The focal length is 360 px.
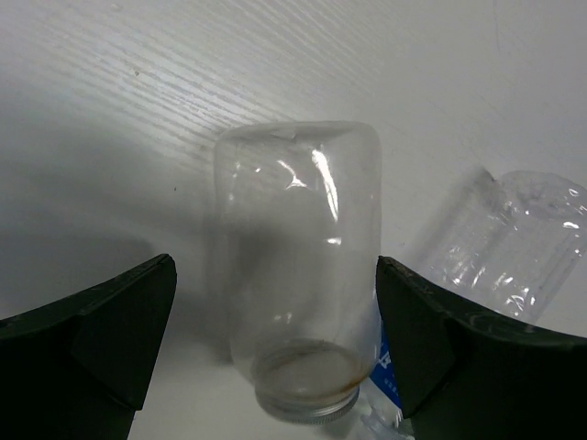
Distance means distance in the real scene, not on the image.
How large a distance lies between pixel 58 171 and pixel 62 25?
0.057 metres

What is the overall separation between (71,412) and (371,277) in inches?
7.12

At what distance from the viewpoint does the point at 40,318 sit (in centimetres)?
8.1

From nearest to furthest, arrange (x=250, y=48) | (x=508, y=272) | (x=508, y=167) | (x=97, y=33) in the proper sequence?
(x=97, y=33), (x=250, y=48), (x=508, y=167), (x=508, y=272)

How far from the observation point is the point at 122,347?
0.103 meters

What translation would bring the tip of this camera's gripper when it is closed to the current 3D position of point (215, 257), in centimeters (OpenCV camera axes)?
(-3.1, 0.0, 3.4)

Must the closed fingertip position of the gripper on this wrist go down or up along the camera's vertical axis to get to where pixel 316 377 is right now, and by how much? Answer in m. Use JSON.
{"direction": "down", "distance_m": 0.053}

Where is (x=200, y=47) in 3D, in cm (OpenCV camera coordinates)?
(-3.8, -7.9, 15.9)

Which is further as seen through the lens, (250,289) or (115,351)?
(250,289)

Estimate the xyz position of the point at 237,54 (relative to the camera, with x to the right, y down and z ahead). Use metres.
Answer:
(-0.023, -0.078, 0.166)

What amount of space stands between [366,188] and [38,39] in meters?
0.168

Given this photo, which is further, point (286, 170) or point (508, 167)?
point (508, 167)

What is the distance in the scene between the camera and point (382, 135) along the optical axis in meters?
0.208

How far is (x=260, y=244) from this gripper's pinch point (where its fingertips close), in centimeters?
4.4

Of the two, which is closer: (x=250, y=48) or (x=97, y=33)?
(x=97, y=33)

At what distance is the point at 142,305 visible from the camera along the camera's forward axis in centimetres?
11.6

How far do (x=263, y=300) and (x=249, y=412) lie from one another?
0.072 m

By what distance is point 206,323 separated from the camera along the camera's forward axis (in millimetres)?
190

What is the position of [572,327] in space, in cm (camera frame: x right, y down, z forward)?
(27.6, 10.1, 34.4)

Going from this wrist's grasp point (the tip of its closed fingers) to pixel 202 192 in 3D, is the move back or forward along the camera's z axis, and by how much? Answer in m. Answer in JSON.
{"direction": "forward", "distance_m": 0.025}

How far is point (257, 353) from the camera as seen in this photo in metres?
0.206

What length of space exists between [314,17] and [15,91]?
0.441 ft

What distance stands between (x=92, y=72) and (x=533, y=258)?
332 millimetres

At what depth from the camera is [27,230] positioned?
148 mm

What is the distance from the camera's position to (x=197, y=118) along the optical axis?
0.166m

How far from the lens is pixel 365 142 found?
0.204m

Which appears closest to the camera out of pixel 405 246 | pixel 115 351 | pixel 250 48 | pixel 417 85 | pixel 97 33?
pixel 115 351
